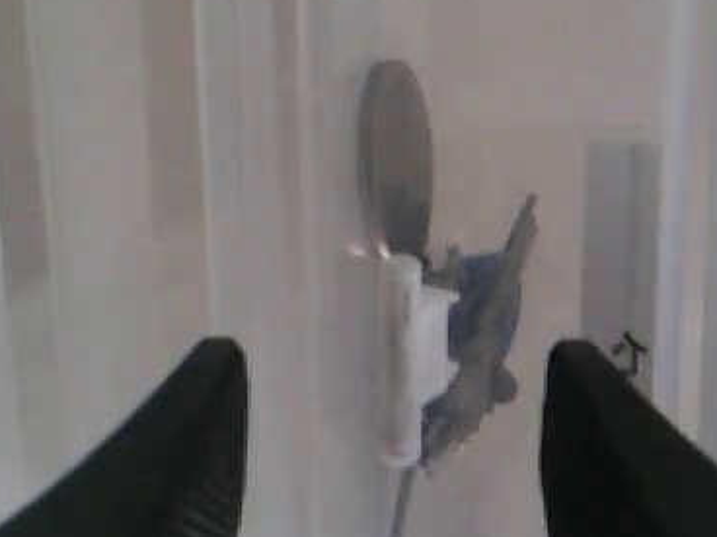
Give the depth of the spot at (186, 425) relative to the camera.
9.6 centimeters
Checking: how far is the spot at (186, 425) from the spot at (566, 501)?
4.3 centimeters
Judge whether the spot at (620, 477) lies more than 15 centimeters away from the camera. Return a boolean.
False
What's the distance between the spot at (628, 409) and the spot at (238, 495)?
4.5 centimeters
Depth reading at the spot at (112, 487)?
8.6 centimeters
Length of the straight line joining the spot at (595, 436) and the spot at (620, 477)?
0.7 centimeters
